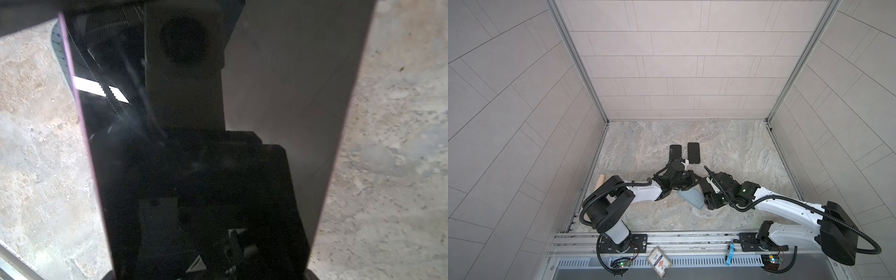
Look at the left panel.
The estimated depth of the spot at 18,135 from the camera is 6.8 inches.
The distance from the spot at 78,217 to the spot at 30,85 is 4.1 inches.
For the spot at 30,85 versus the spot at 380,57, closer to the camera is the spot at 380,57.
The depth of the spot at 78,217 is 6.5 inches.
